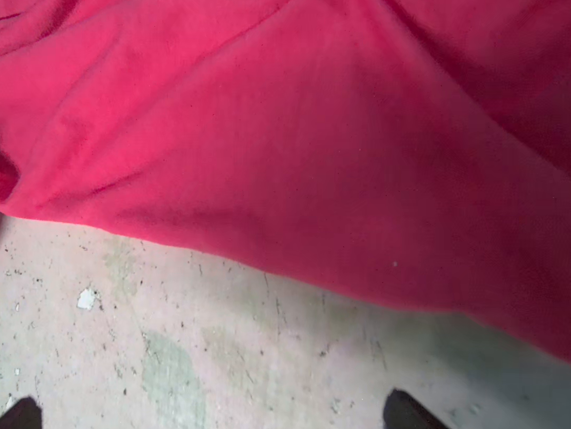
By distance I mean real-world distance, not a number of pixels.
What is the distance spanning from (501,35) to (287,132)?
0.067 meters

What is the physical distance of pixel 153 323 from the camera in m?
0.157

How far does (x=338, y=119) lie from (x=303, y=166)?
19 millimetres

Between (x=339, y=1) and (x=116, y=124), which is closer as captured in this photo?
(x=339, y=1)

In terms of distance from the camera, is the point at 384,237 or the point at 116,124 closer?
the point at 384,237

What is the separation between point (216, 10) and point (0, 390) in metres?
0.240

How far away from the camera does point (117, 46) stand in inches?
5.76

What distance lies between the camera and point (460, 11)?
121 millimetres

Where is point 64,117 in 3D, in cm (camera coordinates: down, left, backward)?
(-4.5, 11.0, -15.7)

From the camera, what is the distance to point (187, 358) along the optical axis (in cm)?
15.2

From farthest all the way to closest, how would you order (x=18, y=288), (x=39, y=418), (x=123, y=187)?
(x=18, y=288)
(x=123, y=187)
(x=39, y=418)

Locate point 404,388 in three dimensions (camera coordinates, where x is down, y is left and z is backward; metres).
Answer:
(0.053, -0.037, -0.128)

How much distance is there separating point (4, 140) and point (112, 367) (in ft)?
0.479

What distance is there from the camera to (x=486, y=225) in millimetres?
119

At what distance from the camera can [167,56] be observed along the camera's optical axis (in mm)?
148

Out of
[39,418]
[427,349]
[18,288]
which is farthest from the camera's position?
[18,288]

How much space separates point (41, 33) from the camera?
0.172m

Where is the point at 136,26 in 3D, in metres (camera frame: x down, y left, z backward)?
(-0.078, 0.065, -0.144)

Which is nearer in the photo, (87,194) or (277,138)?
(277,138)

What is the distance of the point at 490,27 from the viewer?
0.119 metres

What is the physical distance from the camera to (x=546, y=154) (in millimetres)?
117

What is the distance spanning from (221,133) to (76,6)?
0.115 m

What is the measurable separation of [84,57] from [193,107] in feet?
0.238
